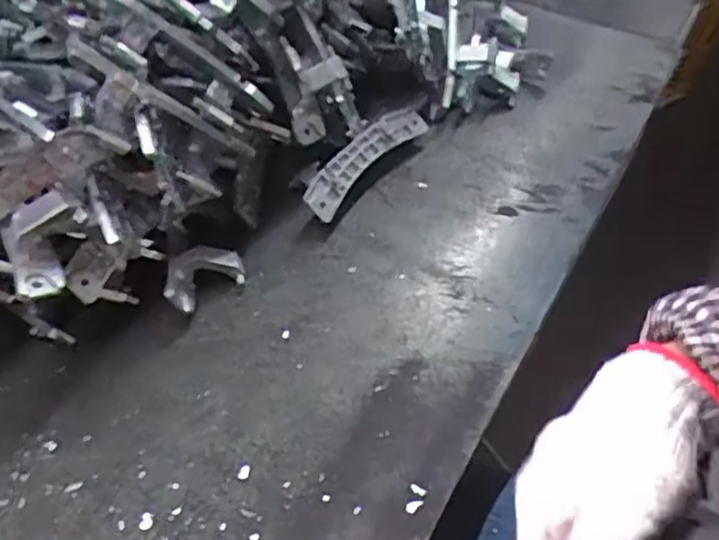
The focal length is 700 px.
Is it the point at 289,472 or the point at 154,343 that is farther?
the point at 154,343

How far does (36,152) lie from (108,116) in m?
0.052

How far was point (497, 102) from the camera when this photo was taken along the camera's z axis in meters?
0.702

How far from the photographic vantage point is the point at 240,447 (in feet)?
1.567

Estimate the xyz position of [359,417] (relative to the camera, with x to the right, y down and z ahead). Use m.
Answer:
(0.000, 0.103, 0.493)

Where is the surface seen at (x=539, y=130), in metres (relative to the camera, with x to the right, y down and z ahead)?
(0.193, -0.150, 0.756)

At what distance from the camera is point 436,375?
50.9 centimetres

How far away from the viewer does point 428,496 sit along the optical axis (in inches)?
18.14

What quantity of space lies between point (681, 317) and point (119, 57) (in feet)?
1.237

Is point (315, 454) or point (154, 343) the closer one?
point (315, 454)

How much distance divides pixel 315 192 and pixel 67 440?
27.1cm

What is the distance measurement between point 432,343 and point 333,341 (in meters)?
0.075

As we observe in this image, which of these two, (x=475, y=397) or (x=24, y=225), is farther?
(x=475, y=397)

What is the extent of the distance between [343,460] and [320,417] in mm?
35

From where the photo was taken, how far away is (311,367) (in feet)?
1.691

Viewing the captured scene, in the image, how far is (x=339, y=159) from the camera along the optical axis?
0.608 metres

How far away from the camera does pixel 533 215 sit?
874mm

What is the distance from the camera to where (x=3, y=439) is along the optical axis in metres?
0.479

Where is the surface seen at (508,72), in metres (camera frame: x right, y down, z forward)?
(0.148, -0.196, 0.699)

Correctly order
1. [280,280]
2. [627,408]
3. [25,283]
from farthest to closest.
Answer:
[280,280] → [25,283] → [627,408]

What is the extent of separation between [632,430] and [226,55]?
0.379 m

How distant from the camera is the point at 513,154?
76.7 centimetres

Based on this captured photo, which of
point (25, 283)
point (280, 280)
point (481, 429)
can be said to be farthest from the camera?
point (280, 280)
